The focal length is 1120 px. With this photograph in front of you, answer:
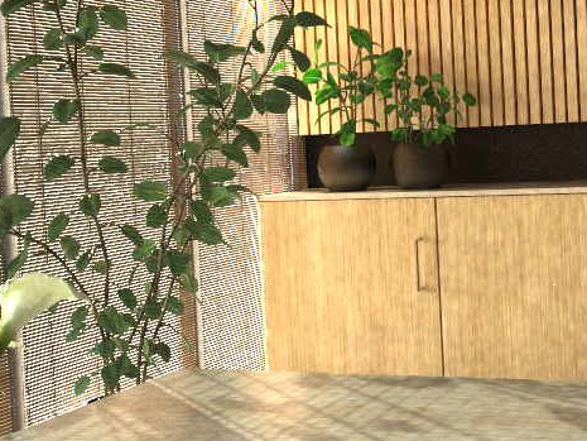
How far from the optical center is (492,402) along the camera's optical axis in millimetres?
2804

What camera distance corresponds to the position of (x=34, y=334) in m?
5.23

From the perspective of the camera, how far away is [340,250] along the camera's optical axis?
22.4ft

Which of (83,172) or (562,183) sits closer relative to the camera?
(83,172)

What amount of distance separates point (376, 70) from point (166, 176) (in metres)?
1.51

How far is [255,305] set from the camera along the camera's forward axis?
7.02m

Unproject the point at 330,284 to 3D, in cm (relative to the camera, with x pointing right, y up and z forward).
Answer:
(23, -39, 688)

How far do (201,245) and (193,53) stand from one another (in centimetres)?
109

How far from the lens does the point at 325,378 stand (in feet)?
10.6

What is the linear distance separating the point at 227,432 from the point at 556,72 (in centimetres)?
460

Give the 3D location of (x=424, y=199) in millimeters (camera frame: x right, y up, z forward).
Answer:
(771, 125, 6548)

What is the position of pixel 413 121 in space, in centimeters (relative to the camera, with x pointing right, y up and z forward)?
(77, 64, 718)

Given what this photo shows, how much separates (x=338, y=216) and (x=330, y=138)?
1022 millimetres

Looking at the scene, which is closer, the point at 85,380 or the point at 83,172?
the point at 83,172

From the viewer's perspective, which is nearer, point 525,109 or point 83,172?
point 83,172

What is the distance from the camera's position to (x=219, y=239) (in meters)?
5.46

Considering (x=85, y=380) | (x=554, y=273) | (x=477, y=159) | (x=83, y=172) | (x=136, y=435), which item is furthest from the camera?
(x=477, y=159)

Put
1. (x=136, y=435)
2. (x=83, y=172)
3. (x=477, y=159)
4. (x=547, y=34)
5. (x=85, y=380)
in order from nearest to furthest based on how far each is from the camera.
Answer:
(x=136, y=435)
(x=83, y=172)
(x=85, y=380)
(x=547, y=34)
(x=477, y=159)

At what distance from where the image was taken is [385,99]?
729 centimetres

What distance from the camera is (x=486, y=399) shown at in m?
2.84

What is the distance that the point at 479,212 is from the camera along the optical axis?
21.0 ft

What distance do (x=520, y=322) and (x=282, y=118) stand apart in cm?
212

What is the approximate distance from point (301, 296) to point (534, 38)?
2.15 metres
